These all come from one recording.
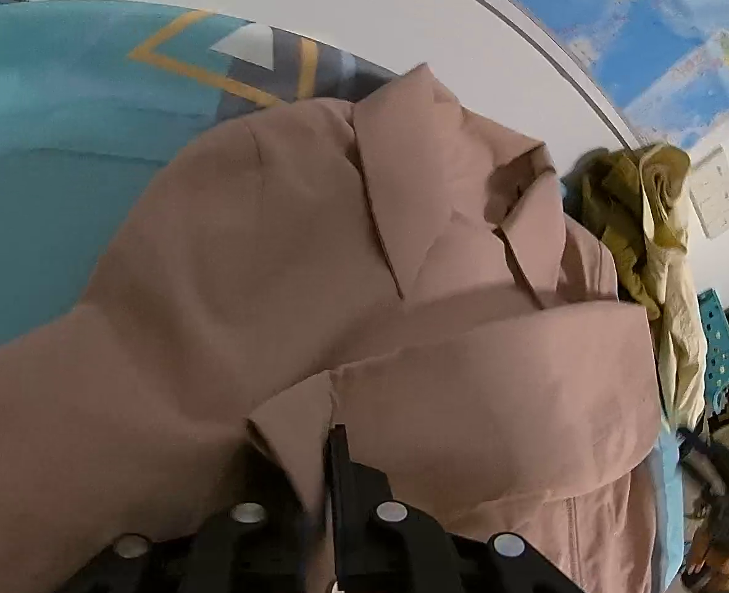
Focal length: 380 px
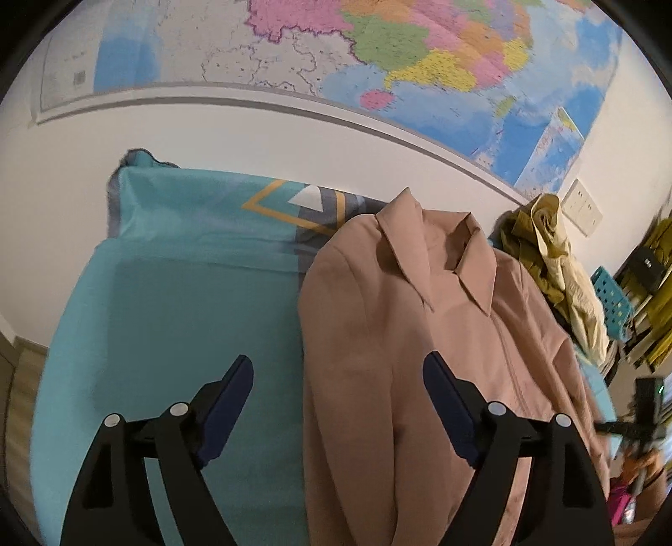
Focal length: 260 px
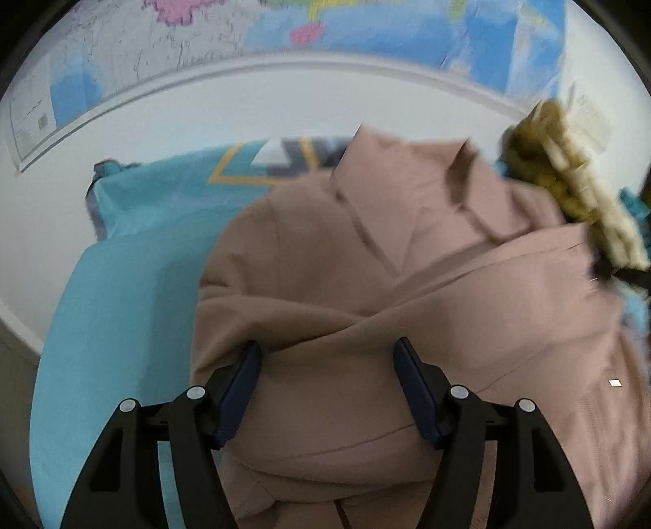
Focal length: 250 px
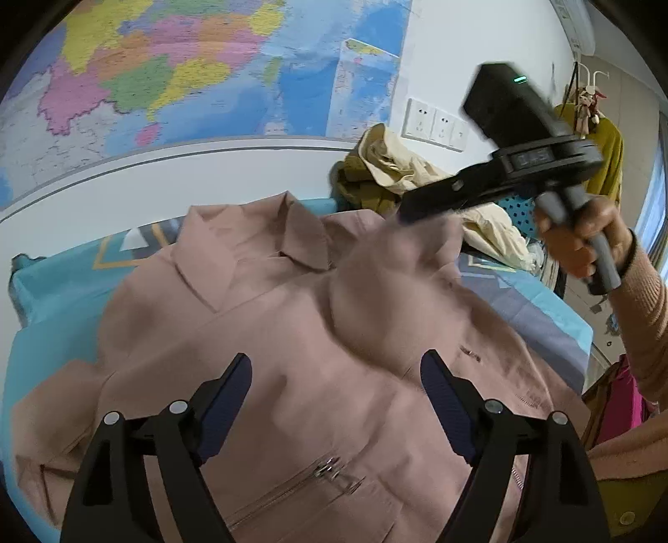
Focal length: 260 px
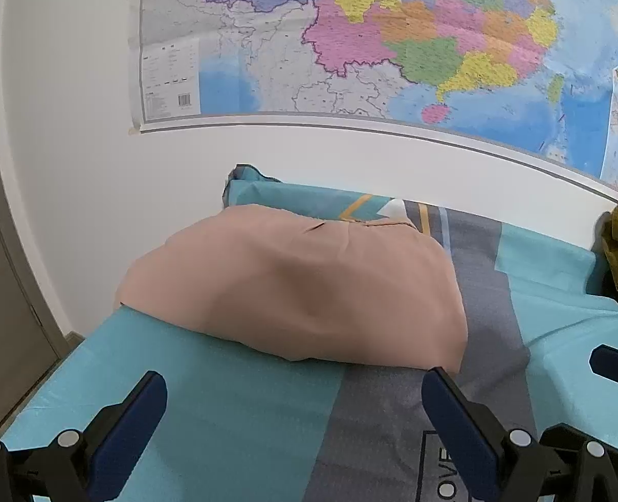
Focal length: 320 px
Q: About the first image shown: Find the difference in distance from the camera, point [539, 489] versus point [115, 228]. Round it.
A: The distance from the camera to point [539, 489] exceeds that to point [115, 228] by 3 centimetres.
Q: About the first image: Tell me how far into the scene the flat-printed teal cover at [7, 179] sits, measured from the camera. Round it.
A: From the lens, the flat-printed teal cover at [7, 179] is about 12 centimetres away.
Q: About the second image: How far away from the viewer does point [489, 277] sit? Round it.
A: The camera is separated from point [489, 277] by 33 centimetres.
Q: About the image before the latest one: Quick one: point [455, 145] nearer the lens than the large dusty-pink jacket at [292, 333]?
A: no
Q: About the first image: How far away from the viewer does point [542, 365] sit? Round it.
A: Measured from the camera, point [542, 365] is 20 centimetres away.
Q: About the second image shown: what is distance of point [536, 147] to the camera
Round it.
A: From the lens, point [536, 147] is about 28 centimetres away.
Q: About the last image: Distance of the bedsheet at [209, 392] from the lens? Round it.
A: The camera sees the bedsheet at [209, 392] at a depth of 20 centimetres.
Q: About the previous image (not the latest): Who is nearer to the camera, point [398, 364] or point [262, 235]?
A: Of point [398, 364] and point [262, 235], nearest the camera position is point [398, 364].
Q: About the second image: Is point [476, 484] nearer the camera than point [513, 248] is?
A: yes
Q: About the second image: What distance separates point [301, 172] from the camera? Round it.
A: From where the picture was taken, point [301, 172] is about 30 centimetres away.
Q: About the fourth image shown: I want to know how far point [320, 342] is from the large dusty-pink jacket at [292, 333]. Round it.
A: Measured point to point, point [320, 342] and the large dusty-pink jacket at [292, 333] are 3 centimetres apart.
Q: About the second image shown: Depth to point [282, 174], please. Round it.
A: Point [282, 174] has a depth from the camera of 29 centimetres.
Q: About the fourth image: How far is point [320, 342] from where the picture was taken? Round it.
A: Relative to the camera, point [320, 342] sits at a depth of 23 centimetres.
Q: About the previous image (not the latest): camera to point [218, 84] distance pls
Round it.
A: The camera's distance to point [218, 84] comes out to 24 centimetres.
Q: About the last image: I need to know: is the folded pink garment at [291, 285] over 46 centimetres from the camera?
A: no
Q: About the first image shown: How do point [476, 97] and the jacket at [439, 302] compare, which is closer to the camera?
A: In the comparison between point [476, 97] and the jacket at [439, 302], the closer to the camera is the jacket at [439, 302].
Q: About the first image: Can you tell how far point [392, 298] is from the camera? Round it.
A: The depth of point [392, 298] is 19 centimetres.
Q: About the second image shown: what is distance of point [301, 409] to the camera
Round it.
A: The scene depth at point [301, 409] is 17 centimetres.
